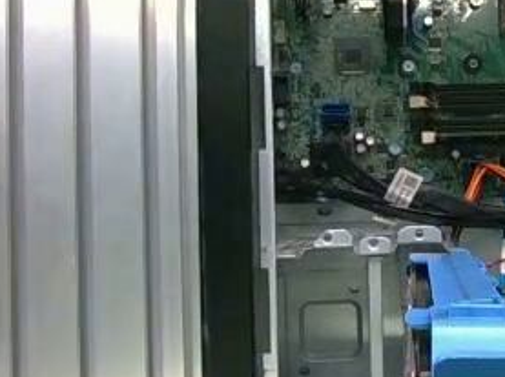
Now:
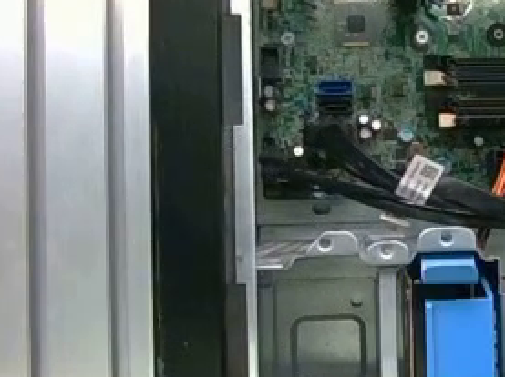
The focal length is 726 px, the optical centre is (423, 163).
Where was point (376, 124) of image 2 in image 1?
[370, 140]
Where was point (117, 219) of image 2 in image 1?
[152, 219]
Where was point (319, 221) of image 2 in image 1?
[323, 221]
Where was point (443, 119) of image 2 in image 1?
[426, 136]
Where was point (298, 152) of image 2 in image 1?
[304, 163]
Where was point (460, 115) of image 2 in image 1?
[439, 133]
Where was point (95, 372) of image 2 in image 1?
[134, 348]
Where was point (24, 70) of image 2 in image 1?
[73, 93]
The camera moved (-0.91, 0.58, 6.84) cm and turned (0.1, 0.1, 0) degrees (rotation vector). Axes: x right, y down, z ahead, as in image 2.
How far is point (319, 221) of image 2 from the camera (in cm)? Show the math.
In image 1: (323, 221)
Lens distortion: small
Corrected for the turn = (323, 221) rotated by (-0.1, -0.1, 0) degrees = (322, 222)
Shift in x = 322 − 319 = 3 px, too small to triangulate
Depth ≈ 35.0 cm
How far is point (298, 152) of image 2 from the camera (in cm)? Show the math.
In image 1: (304, 163)
Lens distortion: small
Corrected for the turn = (304, 163) rotated by (-0.1, -0.1, 0) degrees = (303, 164)
Shift in y = 164 − 152 = 12 px
Pixels from centre = 164 − 163 = 1 px
Depth = (focal length × move down − pixels from centre × move ahead) / shift = (726 × 0.58 − 1 × 6.84) / 12 = (421.08 − 6.84) / 12 = 414.24 / 12 = 34.5 cm
